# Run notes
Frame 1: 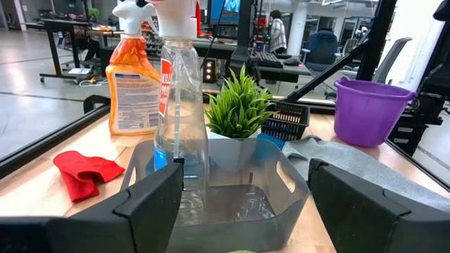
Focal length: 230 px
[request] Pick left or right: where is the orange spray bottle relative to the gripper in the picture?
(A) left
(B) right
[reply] A
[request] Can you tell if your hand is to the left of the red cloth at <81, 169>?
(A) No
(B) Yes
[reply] A
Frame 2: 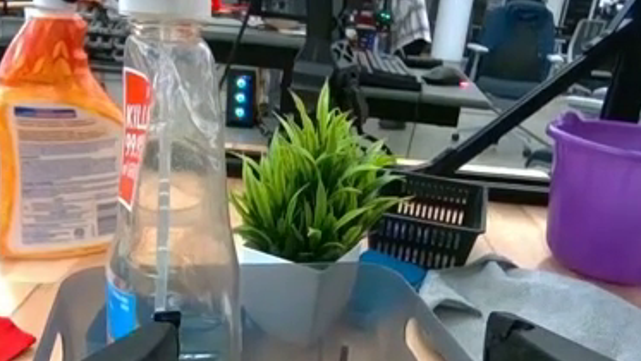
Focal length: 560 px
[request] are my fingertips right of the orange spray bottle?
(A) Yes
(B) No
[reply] A
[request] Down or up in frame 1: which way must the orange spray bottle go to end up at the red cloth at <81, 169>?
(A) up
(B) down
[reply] B
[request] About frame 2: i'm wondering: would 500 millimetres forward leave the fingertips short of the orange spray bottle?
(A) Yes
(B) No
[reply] B
